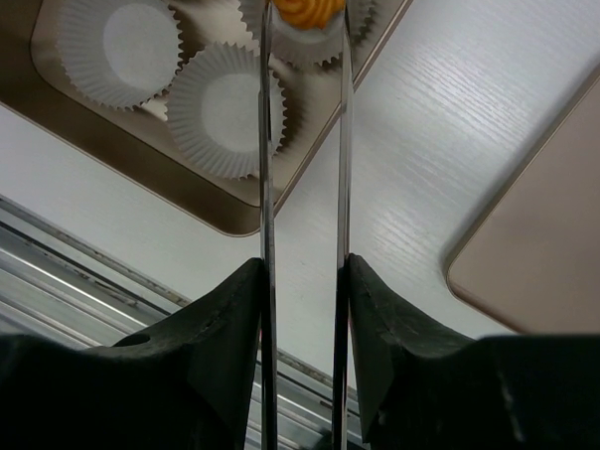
Find: distance between gripper tips and the paper cup located at 117,32. I need it in mm.
Answer: 185 millimetres
